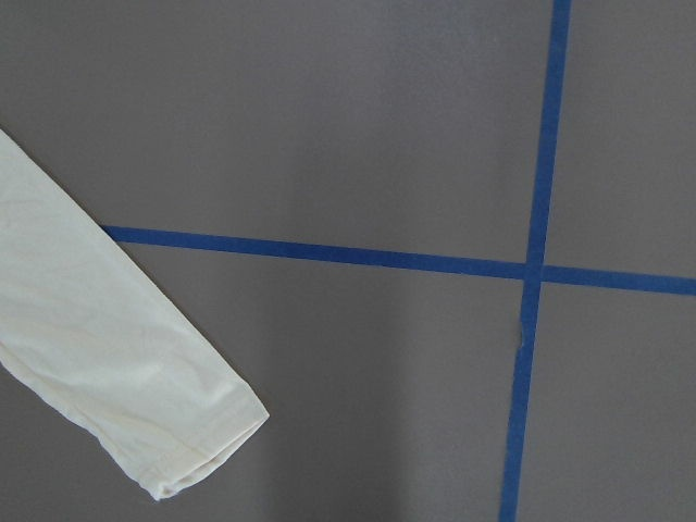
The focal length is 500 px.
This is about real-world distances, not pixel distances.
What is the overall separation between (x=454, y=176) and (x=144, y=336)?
0.224 m

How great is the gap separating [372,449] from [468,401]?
0.067 meters

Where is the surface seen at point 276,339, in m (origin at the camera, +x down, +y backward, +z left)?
(0.051, -0.321, 0.046)

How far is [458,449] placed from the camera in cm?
30.6

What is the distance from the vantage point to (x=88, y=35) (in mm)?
334

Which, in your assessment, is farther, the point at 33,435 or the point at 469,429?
the point at 33,435

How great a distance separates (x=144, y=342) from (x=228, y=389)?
65 mm

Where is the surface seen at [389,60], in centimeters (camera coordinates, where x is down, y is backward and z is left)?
(-12.1, -30.6, -2.5)

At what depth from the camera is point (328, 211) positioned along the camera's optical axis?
314mm

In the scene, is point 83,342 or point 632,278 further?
point 83,342

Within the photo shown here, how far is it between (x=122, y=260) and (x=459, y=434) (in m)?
0.243

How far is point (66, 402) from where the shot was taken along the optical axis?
1.118 feet

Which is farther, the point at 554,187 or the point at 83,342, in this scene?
the point at 83,342

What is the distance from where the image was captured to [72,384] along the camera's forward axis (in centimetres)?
33.9

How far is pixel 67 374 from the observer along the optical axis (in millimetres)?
340

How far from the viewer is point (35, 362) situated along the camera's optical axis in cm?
34.4

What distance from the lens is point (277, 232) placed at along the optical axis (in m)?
0.319

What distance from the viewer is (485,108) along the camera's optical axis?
0.982 ft

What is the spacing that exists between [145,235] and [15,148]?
11.1cm

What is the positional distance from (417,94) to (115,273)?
22.6cm

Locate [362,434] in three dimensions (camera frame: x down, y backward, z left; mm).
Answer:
(109, -314, -8)
